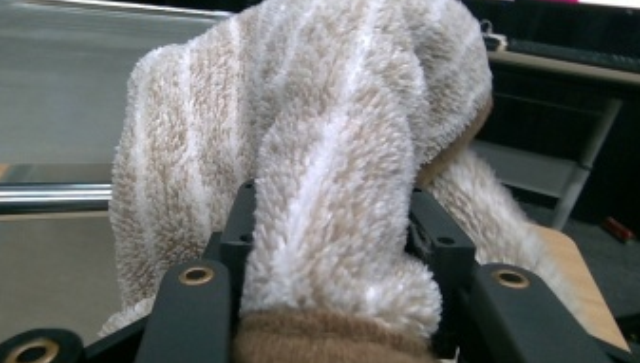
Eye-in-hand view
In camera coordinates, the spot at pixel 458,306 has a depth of 0.08 meters.
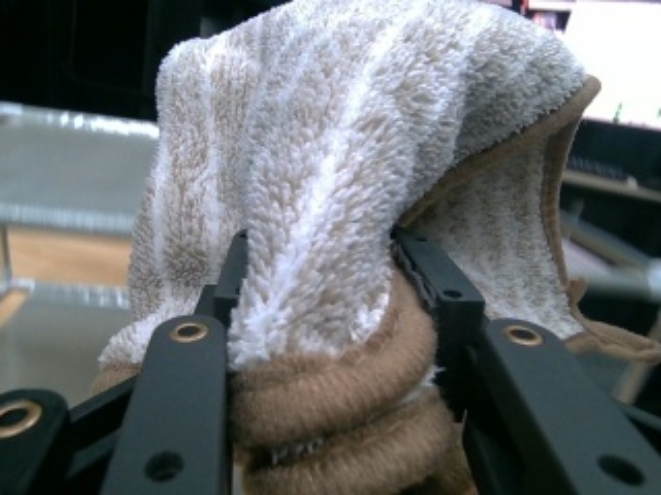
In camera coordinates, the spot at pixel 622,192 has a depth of 1.17 meters.
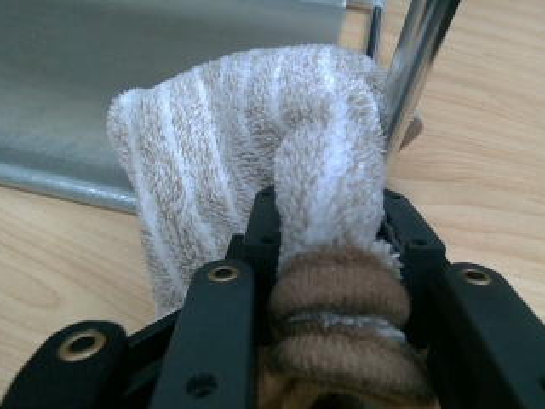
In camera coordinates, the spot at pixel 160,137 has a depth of 0.14 meters.
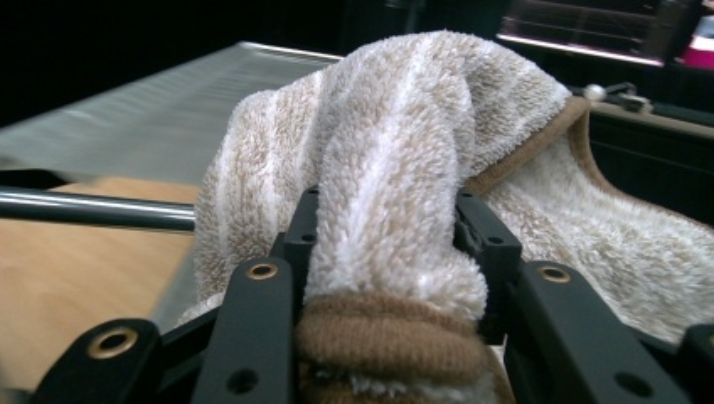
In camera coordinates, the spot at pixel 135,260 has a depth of 0.37 meters.
